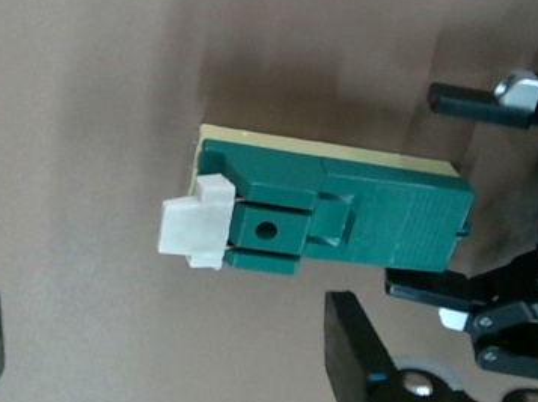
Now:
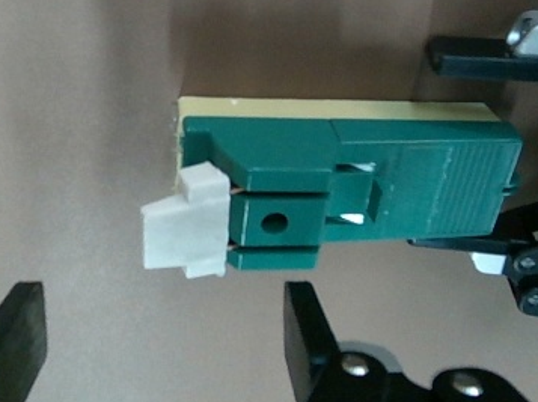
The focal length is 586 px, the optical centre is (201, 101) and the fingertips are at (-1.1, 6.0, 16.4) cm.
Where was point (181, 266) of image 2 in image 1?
[187, 255]
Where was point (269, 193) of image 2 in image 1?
[264, 204]
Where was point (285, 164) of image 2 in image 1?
[280, 183]
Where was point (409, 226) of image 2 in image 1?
[375, 254]
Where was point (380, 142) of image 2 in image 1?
[358, 178]
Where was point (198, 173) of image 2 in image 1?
[211, 181]
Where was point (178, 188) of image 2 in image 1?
[192, 193]
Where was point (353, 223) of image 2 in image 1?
[329, 245]
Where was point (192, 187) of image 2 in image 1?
[205, 190]
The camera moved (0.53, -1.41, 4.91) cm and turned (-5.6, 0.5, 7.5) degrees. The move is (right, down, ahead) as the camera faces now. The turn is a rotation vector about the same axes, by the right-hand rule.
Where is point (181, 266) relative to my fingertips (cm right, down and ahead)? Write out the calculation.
Match in image 1: (187, 255)
Lens distortion: small
Without the rotation = (187, 255) rotated by (5.6, -0.5, -7.5) degrees = (198, 196)
Parallax in y = 196 - 266 = -70 px
Pixels from centre = 196 - 101 = 95 px
Depth = (focal length * move down - pixels from centre * move ahead) / parallax = (586 * (-1.41) - 95 * 4.91) / (-70) = (-826.26 - 466.45) / (-70) = -1292.71 / (-70) = 18.5 cm
Right of the camera = (x - centre x) * depth / focal length = (181 - 201) * 18.5 / 586 = -0.6 cm
Down from the camera = (y - centre y) * depth / focal length = (266 - 101) * 18.5 / 586 = 5.2 cm
Offset = (right, down, depth) - fingertips = (-0.6, 5.2, 18.5) - (-1.1, 6.0, 16.4) = (0.5, -0.8, 2.1) cm
Between the fingers? no
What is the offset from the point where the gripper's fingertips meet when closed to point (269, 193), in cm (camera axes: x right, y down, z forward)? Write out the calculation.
Match in image 1: (264, 204)
Lens distortion: small
Without the rotation = (264, 204) rotated by (5.6, -0.5, -7.5) degrees = (267, 137)
Parallax in y = 137 - 193 = -56 px
Pixels from centre = 137 - 101 = 36 px
Depth = (focal length * move down - pixels from centre * move ahead) / parallax = (586 * (-1.41) - 36 * 4.91) / (-56) = (-826.26 - 176.76) / (-56) = -1003.02 / (-56) = 17.9 cm
Right of the camera = (x - centre x) * depth / focal length = (269 - 201) * 17.9 / 586 = 2.1 cm
Down from the camera = (y - centre y) * depth / focal length = (193 - 101) * 17.9 / 586 = 2.8 cm
Offset = (right, down, depth) - fingertips = (2.1, 2.8, 17.9) - (-1.1, 6.0, 16.4) = (3.2, -3.2, 1.5) cm
Between the fingers? no
